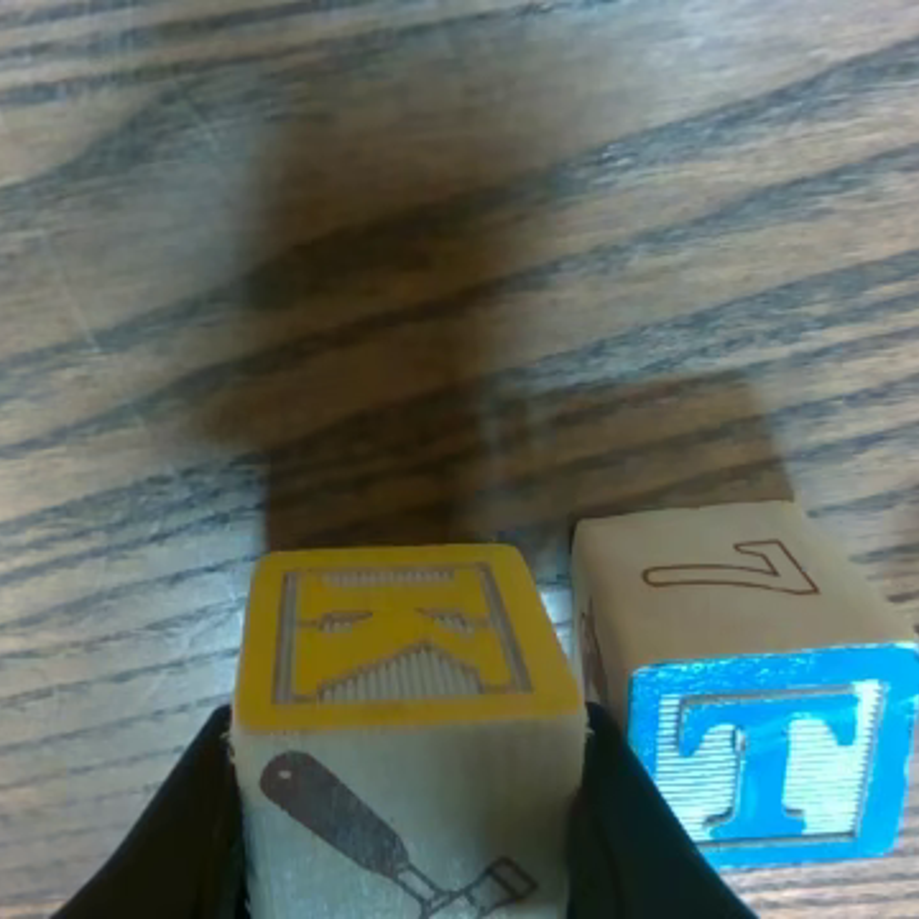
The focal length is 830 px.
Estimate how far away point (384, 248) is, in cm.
9.3
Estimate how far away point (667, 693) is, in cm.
8.2
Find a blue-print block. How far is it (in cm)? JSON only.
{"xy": [769, 736], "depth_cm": 8.4}
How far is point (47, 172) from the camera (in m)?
0.090
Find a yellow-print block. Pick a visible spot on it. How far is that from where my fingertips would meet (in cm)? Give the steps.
Where the fingertips would meet: at (387, 755), depth ≈ 9.5 cm
Yellow-print block: at (402, 636), depth ≈ 8.3 cm
Forward = object depth − fingertip depth = 8.3 − 9.5 = -1.2 cm
Right of the fingertips ≈ 0.2 cm
Down from the fingertips ≈ -1.6 cm
Total distance = √(forward² + right² + down²) = √((-1.2)² + 0.2² + (-1.6)²) = 2.0 cm
